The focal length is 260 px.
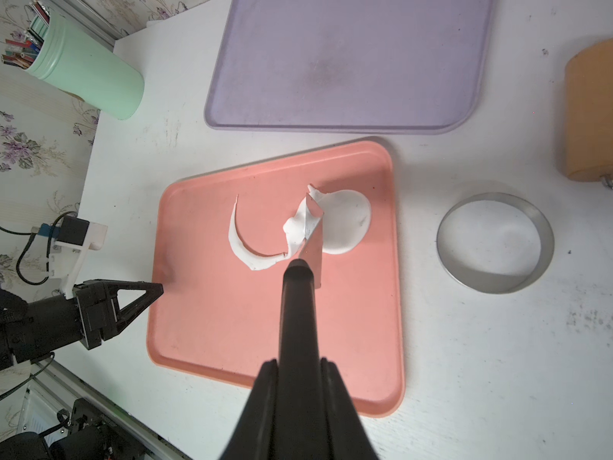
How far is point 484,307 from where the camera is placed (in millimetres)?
243

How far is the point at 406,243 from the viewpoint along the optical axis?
0.276 metres

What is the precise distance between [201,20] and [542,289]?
0.635 m

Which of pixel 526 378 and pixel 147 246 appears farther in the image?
pixel 147 246

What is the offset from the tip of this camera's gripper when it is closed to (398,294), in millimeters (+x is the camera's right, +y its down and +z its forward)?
(97, 11, 173)

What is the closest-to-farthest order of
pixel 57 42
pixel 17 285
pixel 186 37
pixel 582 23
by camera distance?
pixel 582 23, pixel 57 42, pixel 186 37, pixel 17 285

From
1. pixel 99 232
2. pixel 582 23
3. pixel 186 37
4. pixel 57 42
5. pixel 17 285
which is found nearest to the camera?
pixel 582 23

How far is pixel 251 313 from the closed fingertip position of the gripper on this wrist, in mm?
259

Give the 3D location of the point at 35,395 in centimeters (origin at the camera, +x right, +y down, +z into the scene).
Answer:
(-57.9, 32.8, 52.4)

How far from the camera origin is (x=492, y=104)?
26.5 cm

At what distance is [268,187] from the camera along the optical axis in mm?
357

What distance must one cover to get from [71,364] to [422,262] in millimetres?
666

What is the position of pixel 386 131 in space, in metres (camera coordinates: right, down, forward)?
(0.091, -0.106, 0.301)

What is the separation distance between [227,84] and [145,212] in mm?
260

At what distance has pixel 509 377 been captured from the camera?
229mm

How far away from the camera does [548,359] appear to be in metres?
0.221

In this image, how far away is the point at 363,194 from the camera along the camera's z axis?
0.301 m

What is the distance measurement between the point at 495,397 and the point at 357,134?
0.277 metres

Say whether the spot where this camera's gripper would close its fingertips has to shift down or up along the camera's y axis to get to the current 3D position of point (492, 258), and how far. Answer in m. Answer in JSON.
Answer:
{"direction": "up", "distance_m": 0.026}

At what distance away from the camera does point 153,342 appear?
40.5 cm

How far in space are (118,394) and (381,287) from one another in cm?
47.1

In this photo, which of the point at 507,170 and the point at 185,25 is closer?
the point at 507,170

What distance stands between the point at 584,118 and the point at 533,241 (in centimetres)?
9.5

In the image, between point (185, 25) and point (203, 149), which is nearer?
point (203, 149)

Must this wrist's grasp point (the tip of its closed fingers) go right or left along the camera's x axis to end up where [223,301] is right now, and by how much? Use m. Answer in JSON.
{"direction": "left", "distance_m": 0.113}

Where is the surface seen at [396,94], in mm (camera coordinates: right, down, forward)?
(104, -146, 304)

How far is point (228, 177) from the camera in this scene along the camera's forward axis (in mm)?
388
